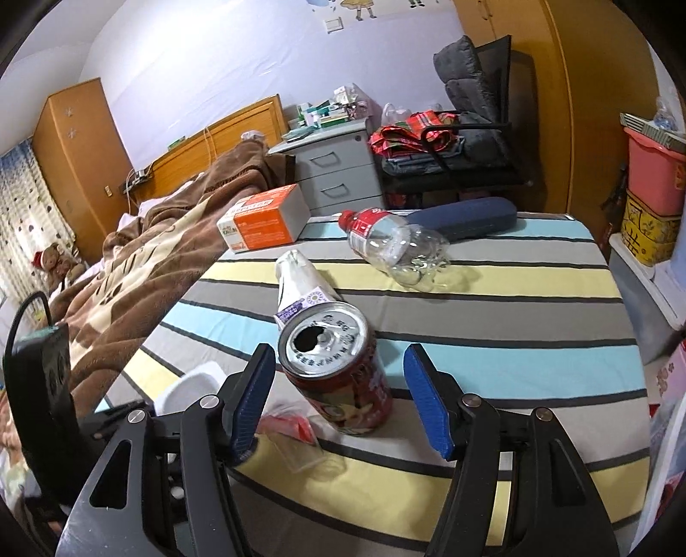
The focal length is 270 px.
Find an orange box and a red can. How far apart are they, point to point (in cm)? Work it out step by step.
Orange box: pixel (266, 223), depth: about 37.4 cm
Red can: pixel (338, 372), depth: about 11.1 cm
Difference in the image plane: about 16.6 cm
Depth difference = 37.4 - 11.1 = 26.3 cm
Distance = sqrt(difference in the image plane^2 + depth difference^2) = sqrt(16.6^2 + 26.3^2) = 31.1 cm
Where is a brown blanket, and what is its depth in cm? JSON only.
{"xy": [145, 257], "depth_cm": 69.5}
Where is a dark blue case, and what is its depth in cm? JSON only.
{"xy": [463, 216], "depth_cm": 27.7}
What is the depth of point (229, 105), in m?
1.20
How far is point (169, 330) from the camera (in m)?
0.32
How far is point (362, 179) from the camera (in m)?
0.96
